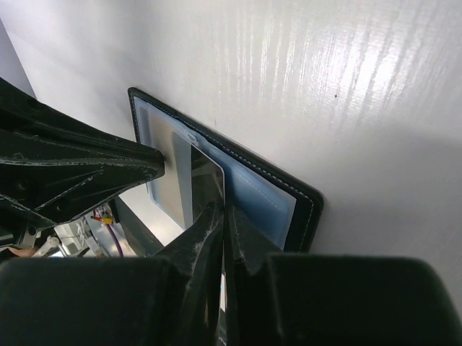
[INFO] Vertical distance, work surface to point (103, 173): 2 inches
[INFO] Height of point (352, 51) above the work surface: 0 inches
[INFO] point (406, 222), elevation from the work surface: 0 inches
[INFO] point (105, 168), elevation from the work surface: 2 inches
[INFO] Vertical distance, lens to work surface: 3 inches
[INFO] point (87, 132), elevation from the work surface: 2 inches
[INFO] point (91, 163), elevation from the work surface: 2 inches
